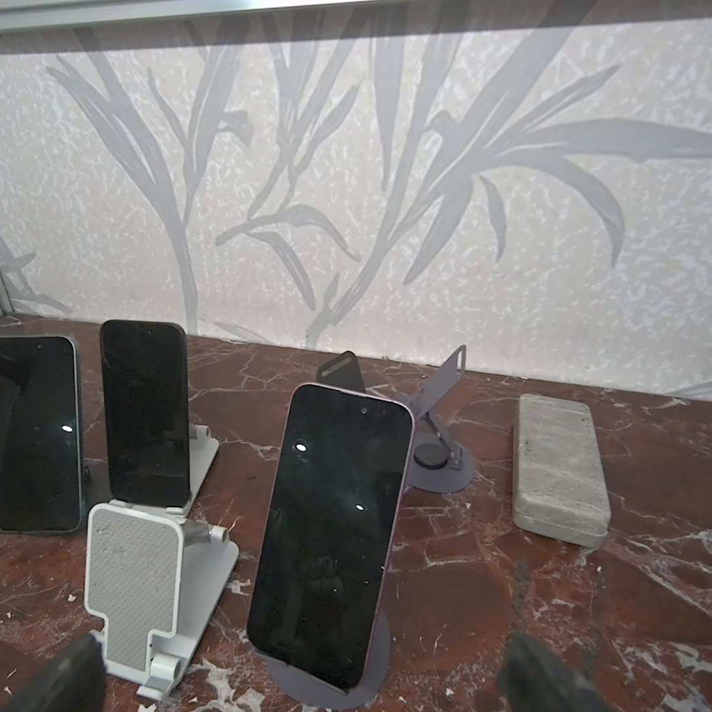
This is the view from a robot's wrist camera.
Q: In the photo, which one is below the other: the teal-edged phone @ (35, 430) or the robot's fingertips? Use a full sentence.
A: The robot's fingertips appear below the teal-edged phone @ (35, 430) in the photo.
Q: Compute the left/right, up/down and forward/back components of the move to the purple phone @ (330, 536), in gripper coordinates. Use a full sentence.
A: Shift 1.5 cm to the right, 8.4 cm down and 12.4 cm forward.
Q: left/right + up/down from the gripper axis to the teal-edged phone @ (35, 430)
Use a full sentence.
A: Move the gripper 21.3 cm to the left and 9.3 cm down.
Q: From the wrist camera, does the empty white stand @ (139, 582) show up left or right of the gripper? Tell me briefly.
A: Should be left.
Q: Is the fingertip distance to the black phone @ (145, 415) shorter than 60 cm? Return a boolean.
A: True
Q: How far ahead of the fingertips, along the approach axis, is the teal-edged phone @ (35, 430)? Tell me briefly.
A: Roughly 24.5 cm.
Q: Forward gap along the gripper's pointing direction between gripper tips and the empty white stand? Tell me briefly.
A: Approx. 13.2 cm.
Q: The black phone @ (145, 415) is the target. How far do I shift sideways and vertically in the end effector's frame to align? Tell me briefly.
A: Go 13.0 cm to the left and 8.9 cm down.
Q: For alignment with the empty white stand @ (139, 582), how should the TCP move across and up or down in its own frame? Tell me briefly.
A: Shift 9.9 cm to the left and 12.5 cm down.
